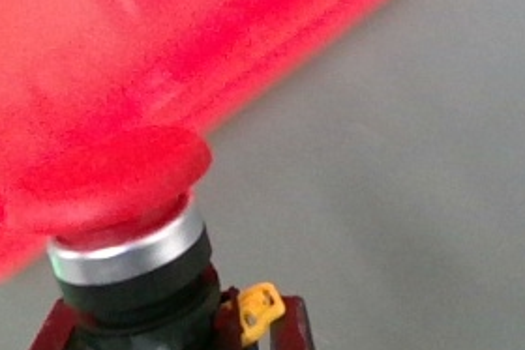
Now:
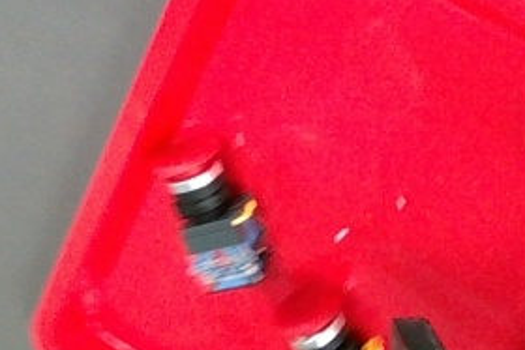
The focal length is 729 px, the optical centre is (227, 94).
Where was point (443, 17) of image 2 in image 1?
out of view
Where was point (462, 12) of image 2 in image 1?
out of view
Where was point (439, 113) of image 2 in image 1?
out of view
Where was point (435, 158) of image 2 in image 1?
out of view
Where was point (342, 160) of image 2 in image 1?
out of view
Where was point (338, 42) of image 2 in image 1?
out of view
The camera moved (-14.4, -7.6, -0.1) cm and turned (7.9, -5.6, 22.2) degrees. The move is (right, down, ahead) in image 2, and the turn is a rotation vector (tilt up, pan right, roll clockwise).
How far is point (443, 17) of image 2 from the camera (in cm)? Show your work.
Match in image 1: out of view, so can't triangulate
Depth by eye ≈ 33.1 cm
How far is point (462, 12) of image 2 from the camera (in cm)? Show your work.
Match in image 1: out of view, so can't triangulate
Depth by eye ≈ 32.7 cm
